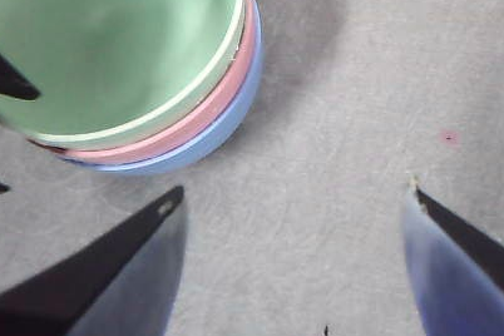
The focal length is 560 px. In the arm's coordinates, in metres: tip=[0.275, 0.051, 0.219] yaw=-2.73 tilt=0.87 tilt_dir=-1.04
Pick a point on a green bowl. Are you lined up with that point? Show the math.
Green bowl: pixel (104, 19)
Spot straight below the gripper: (341, 311)
Error right in the picture ≈ -0.146 m
Error up in the picture ≈ 0.172 m
Picture right, in the arm's axes = (cos(yaw), sin(yaw)) = (cos(-2.73), sin(-2.73)) = (-0.916, -0.400)
Picture up, in the arm's axes = (-sin(yaw), cos(yaw)) = (0.400, -0.916)
Move = error right · picture right + error up · picture up = -0.146 · (-0.916, -0.400) + 0.172 · (0.400, -0.916) = (0.203, -0.099) m
Target = tip + move = (0.275, 0.051) + (0.203, -0.099) = (0.478, -0.048) m
Distance to move = √(0.203² + (-0.099)²) = 0.226 m
Lined up (within 0.02 m)? 0.226 ≥ 0.02, so no
